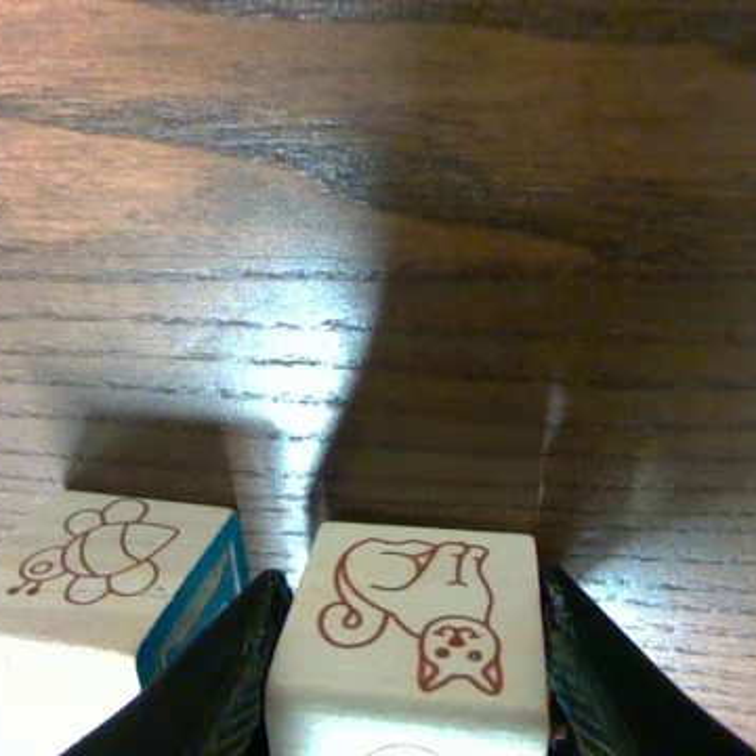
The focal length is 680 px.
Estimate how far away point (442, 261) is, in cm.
8.1
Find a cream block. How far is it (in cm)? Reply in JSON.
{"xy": [408, 670], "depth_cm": 7.3}
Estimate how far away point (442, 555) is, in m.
0.090
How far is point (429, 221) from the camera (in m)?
0.080
